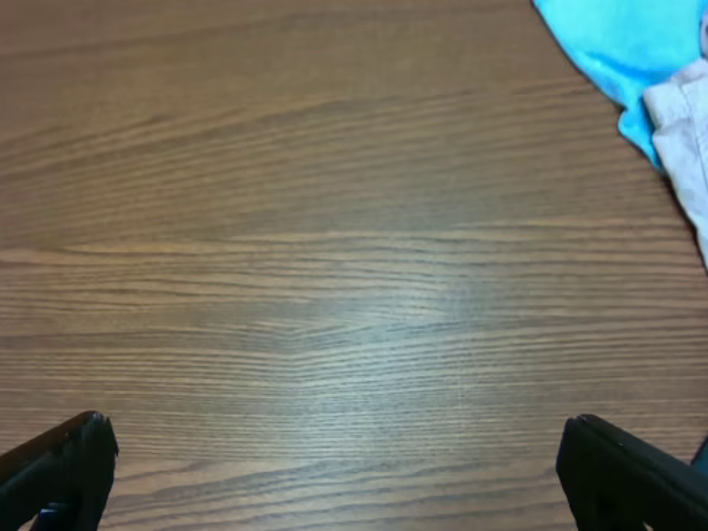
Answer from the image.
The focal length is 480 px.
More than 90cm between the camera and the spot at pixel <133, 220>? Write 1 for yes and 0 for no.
0
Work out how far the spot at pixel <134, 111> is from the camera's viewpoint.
Around 42.1cm.
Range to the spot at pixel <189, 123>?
Around 41.1cm.
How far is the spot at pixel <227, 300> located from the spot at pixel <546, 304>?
Around 22.8cm.
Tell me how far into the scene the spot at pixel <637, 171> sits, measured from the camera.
Around 35.7cm.
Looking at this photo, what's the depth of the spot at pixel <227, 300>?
Around 35.6cm.
